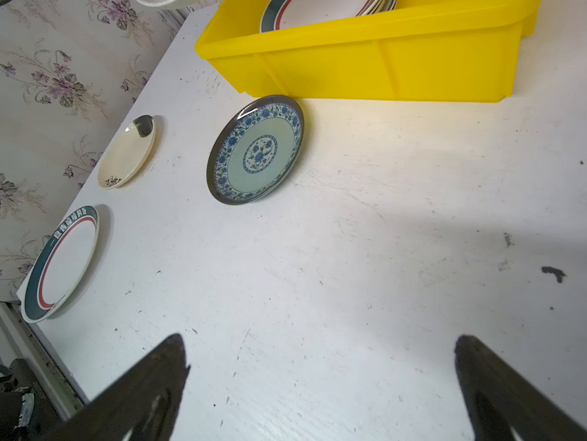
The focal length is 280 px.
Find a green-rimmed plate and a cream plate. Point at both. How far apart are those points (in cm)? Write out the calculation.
Green-rimmed plate: at (59, 262), depth ≈ 48.1 cm
Cream plate: at (125, 154), depth ≈ 55.5 cm
Gap in the image plane ≈ 19.5 cm
Depth gap = 55.5 - 48.1 = 7.4 cm
Total distance = sqrt(gap in the image plane^2 + depth gap^2) = sqrt(19.5^2 + 7.4^2) = 20.9 cm
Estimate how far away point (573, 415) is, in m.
0.150
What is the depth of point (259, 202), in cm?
32.8
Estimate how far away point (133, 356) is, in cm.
31.8
